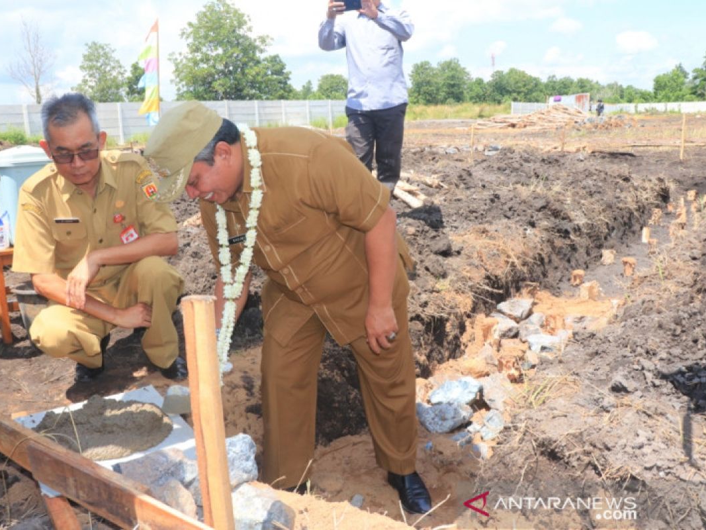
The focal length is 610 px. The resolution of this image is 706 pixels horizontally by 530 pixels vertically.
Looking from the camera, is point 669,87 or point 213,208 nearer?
point 213,208

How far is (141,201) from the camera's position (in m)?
3.54

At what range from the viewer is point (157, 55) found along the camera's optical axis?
446 inches

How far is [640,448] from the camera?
3.04m

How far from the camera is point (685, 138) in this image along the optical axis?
1620 cm

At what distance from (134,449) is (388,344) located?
1.23 m

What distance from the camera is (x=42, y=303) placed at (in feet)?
12.5

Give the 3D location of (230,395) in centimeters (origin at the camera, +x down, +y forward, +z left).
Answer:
(78, 360, 73)

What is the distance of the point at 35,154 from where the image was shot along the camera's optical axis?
13.3 feet

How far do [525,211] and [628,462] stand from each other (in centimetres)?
479

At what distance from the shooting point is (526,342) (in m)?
5.31

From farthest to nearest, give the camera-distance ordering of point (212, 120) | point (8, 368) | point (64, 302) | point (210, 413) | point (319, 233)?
point (8, 368), point (64, 302), point (319, 233), point (212, 120), point (210, 413)

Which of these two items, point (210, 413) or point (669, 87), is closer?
point (210, 413)

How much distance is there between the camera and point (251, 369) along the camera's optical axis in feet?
12.9

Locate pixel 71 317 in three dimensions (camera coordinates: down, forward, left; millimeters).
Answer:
(289, 3346, 1566)

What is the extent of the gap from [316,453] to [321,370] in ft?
1.80

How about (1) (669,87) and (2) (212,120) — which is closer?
(2) (212,120)

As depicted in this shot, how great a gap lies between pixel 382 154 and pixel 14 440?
4.30 metres

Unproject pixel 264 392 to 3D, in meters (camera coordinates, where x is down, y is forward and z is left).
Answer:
(0.64, 3.05, 0.45)

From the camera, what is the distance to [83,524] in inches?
94.9

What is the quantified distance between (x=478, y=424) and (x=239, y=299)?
2006 mm

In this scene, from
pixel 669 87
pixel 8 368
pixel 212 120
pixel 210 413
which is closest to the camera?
pixel 210 413

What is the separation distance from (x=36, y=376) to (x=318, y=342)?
6.48 feet
